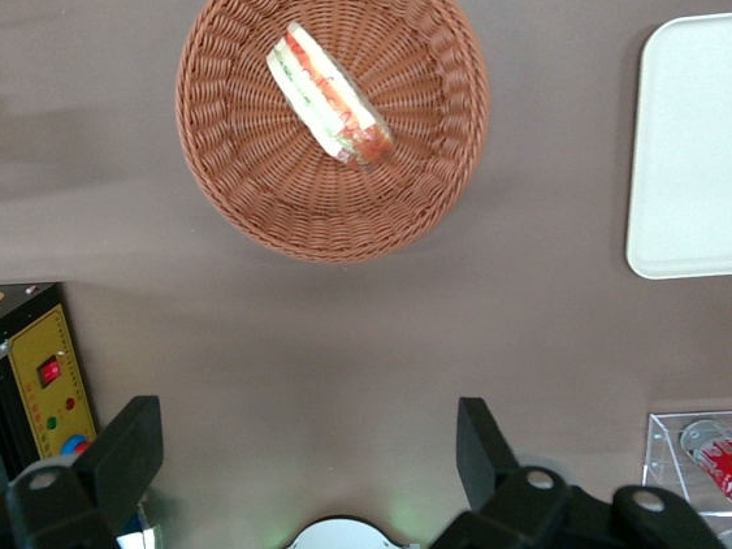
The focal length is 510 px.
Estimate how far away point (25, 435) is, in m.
0.514
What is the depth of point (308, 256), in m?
0.513
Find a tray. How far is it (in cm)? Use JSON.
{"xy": [701, 146], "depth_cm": 51.4}
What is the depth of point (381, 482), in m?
0.664
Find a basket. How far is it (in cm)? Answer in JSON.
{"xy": [245, 185], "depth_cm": 53.0}
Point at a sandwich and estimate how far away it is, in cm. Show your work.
Position in the image: (328, 95)
Edges: (301, 120), (350, 81)
Size in the image = sqrt((350 - 301)**2 + (120 - 81)**2) = 63 px
Physical size ~ 5.2 cm
Distance = focal length * physical size / size in the image = 510 * 5.2 / 63 = 42.1 cm
